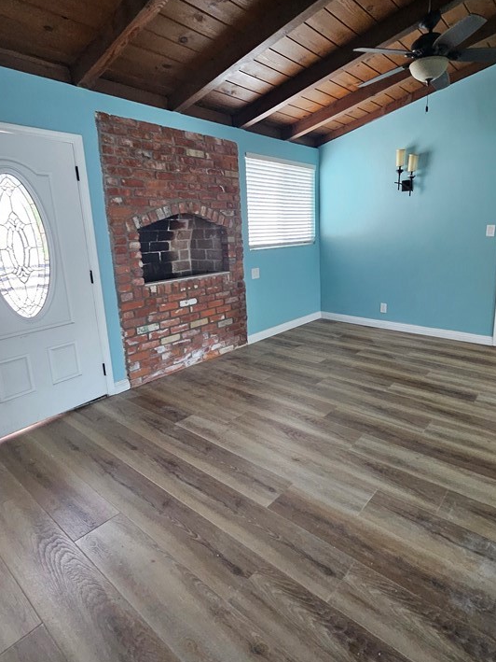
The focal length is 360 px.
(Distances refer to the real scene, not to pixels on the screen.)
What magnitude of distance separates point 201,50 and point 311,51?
3.12ft

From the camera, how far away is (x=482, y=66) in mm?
3256

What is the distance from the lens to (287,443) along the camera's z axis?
7.96ft

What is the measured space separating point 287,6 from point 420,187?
255 cm

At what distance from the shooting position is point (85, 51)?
261 centimetres

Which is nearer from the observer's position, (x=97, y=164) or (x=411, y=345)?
(x=97, y=164)

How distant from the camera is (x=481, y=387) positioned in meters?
2.90

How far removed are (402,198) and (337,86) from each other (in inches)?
59.6

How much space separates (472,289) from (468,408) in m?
1.88

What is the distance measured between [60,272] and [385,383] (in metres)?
2.83

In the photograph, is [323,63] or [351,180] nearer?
[323,63]

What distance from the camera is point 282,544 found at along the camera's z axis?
5.55 ft

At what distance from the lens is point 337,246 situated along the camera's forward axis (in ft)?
16.4

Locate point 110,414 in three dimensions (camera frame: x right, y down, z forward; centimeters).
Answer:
(-106, 64, 305)

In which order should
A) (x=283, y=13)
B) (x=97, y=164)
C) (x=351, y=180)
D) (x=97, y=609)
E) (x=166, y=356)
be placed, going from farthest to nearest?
(x=351, y=180), (x=166, y=356), (x=97, y=164), (x=283, y=13), (x=97, y=609)

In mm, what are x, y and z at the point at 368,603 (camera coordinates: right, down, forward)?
(480, 1040, 1394)

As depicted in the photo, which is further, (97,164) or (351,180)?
(351,180)

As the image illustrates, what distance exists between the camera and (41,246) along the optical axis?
279 centimetres

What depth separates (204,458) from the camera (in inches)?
93.2

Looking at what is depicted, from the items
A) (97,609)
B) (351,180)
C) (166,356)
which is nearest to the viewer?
(97,609)

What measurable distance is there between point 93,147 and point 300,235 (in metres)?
2.86

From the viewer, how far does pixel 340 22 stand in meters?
2.58

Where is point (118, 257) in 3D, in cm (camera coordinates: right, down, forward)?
(-108, -66, 321)
